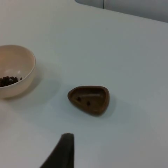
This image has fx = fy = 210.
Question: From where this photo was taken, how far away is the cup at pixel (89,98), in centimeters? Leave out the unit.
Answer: 48.5

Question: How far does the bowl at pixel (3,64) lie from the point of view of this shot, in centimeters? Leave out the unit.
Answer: 54.5

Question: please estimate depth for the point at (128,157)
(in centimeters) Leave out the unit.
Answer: 39.5

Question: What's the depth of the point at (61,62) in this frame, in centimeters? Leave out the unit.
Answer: 58.4

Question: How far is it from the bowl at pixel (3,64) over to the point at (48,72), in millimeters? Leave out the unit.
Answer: 114

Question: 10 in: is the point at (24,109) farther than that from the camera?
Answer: Yes.

